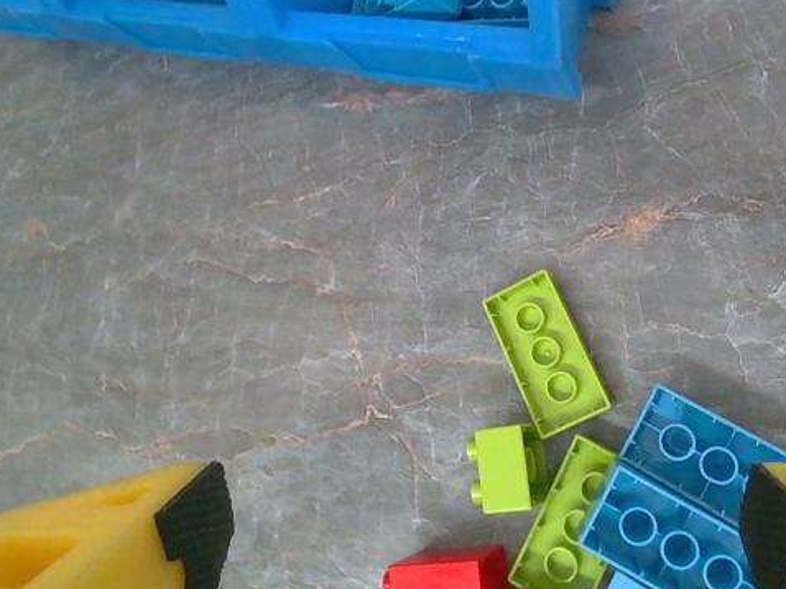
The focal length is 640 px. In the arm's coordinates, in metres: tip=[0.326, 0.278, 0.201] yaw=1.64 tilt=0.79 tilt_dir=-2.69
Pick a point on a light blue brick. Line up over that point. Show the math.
Light blue brick: at (651, 535)
Going straight down, the gripper lands at: (635, 454)
Gap right in the image ≈ 0.004 m
Gap up in the image ≈ -0.026 m
Image right, in the arm's axes = (cos(yaw), sin(yaw)) = (cos(1.64), sin(1.64)) = (-0.069, 0.998)
Image up, in the arm's axes = (-sin(yaw), cos(yaw)) = (-0.998, -0.069)
Move = gap right * image right + gap up * image up = 0.004 * (-0.069, 0.998) + (-0.026) * (-0.998, -0.069) = (0.026, 0.006) m
Goal = tip + move = (0.326, 0.278) + (0.026, 0.006) = (0.352, 0.284) m
Length of the move = sqrt(0.026^2 + 0.006^2) = 0.027 m
Lined up before moving (within 0.02 m)? 0.027 >= 0.02, so no
